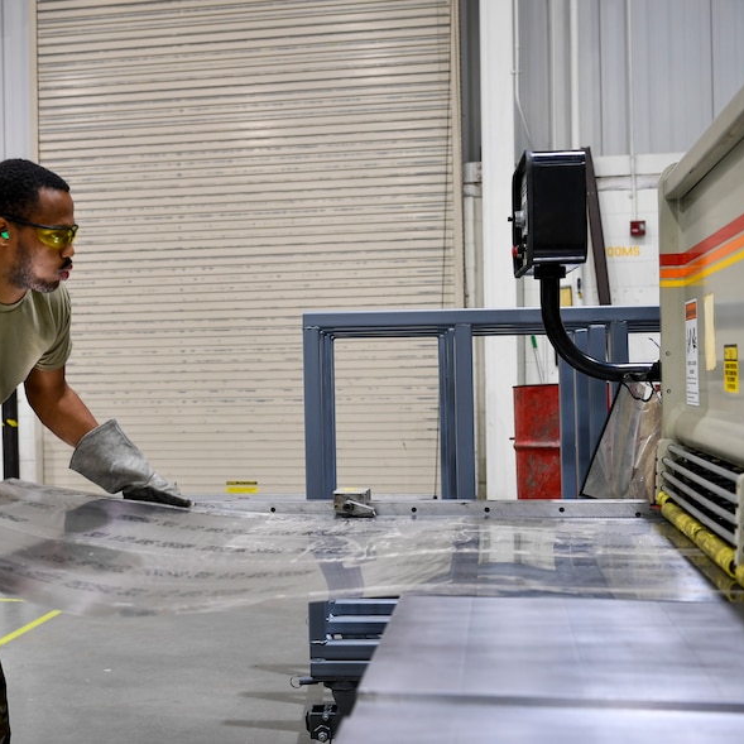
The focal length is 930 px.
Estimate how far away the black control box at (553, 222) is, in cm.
249.2
